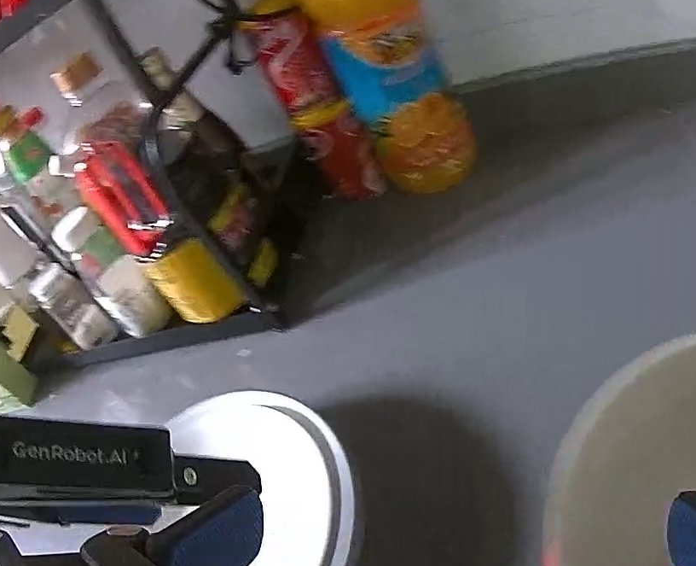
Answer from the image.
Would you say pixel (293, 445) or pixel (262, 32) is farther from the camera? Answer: pixel (262, 32)
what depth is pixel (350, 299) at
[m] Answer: approx. 0.472 meters
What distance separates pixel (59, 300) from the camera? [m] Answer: approx. 0.534 meters
